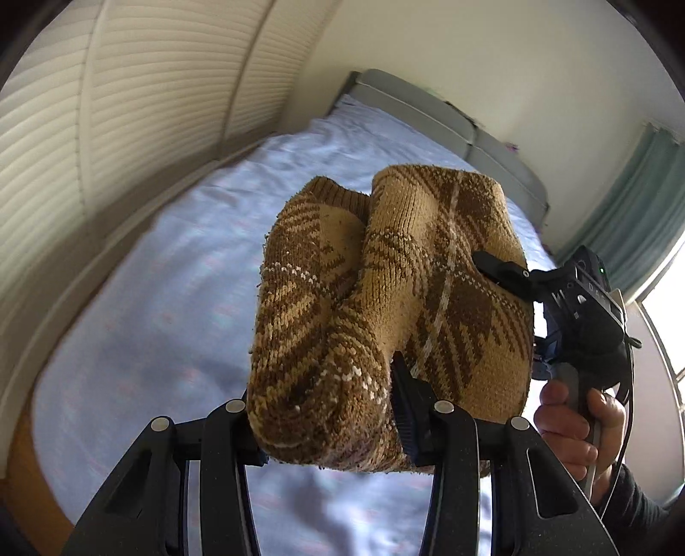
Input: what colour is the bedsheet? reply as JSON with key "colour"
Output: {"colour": "light blue"}
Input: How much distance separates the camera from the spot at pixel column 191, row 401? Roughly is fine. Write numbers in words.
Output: Nineteen centimetres.
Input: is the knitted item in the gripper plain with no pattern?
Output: no, it's patterned
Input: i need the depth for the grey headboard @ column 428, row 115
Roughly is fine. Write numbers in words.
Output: One hundred forty-two centimetres.
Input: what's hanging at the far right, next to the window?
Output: It's a green curtain.
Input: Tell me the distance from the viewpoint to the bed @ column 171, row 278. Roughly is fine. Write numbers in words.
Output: Twenty-five centimetres.
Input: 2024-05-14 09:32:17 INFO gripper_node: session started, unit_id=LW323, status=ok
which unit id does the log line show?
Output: LW323
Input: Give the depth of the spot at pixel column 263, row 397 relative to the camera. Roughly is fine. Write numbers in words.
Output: Seven centimetres.
